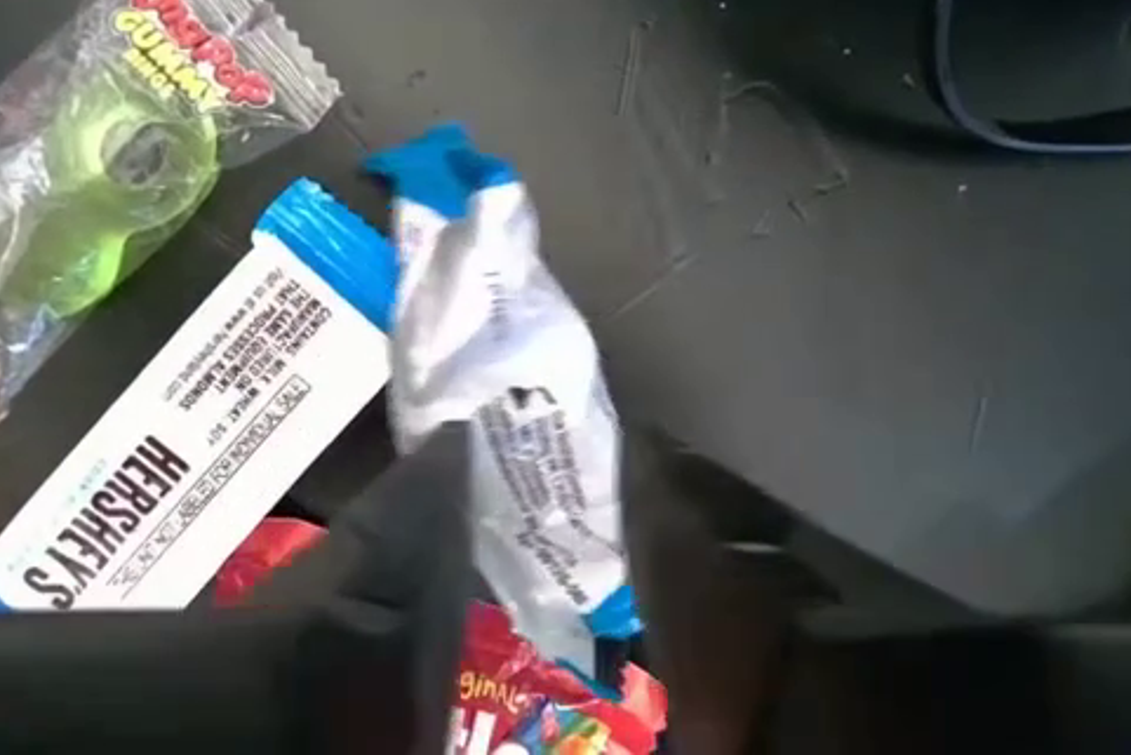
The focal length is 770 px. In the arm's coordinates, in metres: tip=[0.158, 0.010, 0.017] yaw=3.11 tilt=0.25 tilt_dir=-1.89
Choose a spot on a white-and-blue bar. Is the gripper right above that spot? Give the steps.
White-and-blue bar: at (504, 412)
Spot straight below the gripper: (550, 457)
Offset right in the picture ≈ -0.007 m
Offset up in the picture ≈ 0.007 m
Picture right, in the arm's axes = (cos(yaw), sin(yaw)) = (cos(3.11), sin(3.11)) = (-1.000, 0.032)
Picture up, in the arm's axes = (-sin(yaw), cos(yaw)) = (-0.032, -1.000)
Move = offset right · picture right + offset up · picture up = -0.007 · (-1.000, 0.032) + 0.007 · (-0.032, -1.000) = (0.007, -0.007) m
Target = tip + move = (0.158, 0.010) + (0.007, -0.007) = (0.165, 0.003) m
Length of the move = √(0.007² + (-0.007)²) = 0.010 m
Lined up (within 0.02 m)? 0.010 < 0.02, so yes
